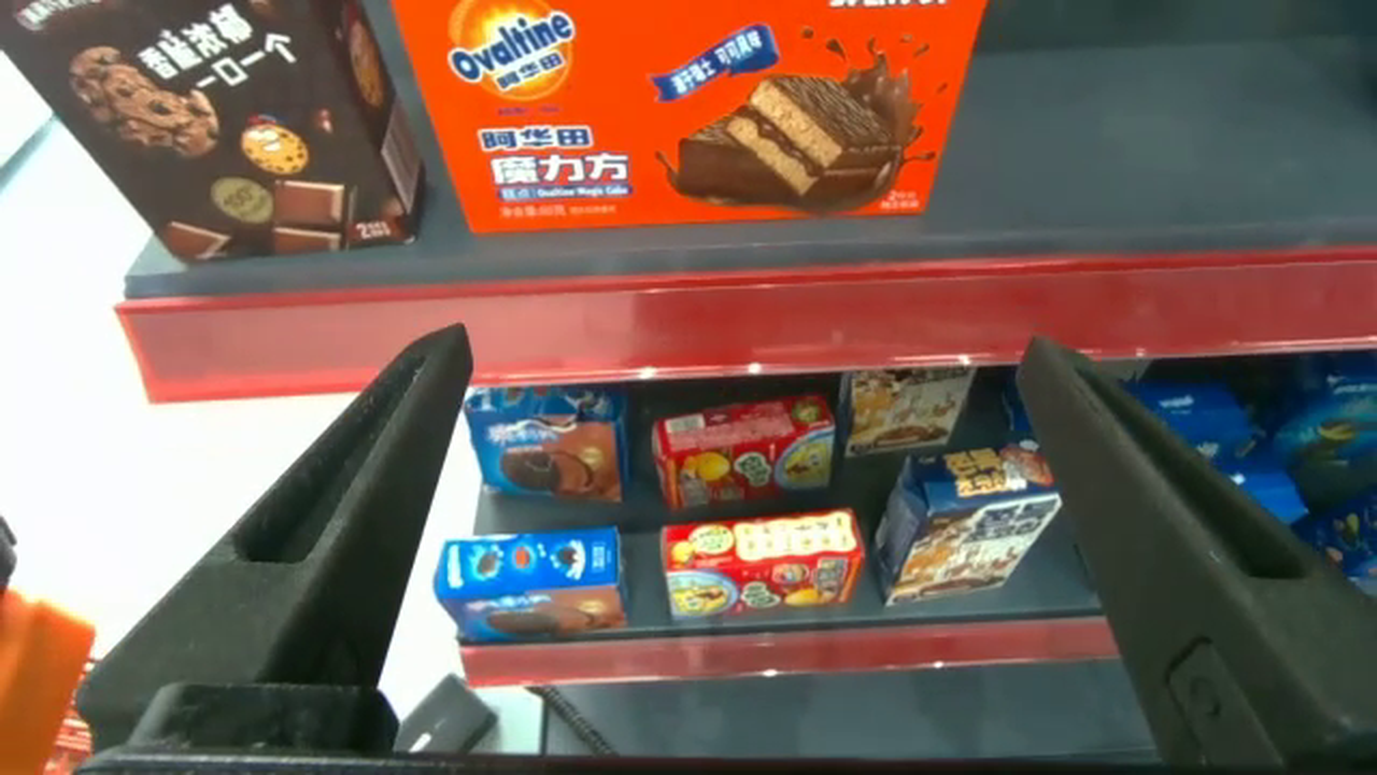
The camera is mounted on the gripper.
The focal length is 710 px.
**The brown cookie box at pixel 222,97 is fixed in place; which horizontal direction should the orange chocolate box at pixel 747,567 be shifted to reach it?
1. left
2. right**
1. left

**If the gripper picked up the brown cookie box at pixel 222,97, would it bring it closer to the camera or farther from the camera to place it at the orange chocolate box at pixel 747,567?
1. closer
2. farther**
2. farther

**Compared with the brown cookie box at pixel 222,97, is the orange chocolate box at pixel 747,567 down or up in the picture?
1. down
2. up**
1. down

